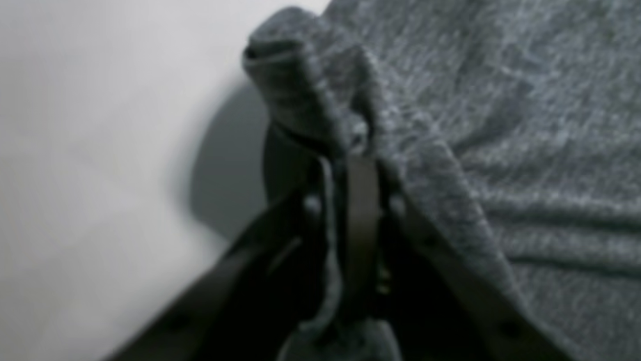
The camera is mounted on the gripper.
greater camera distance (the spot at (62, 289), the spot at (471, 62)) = The spot at (471, 62)
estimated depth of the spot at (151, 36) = 14 cm
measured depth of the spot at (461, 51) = 15 cm
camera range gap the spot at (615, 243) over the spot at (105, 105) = 2 cm
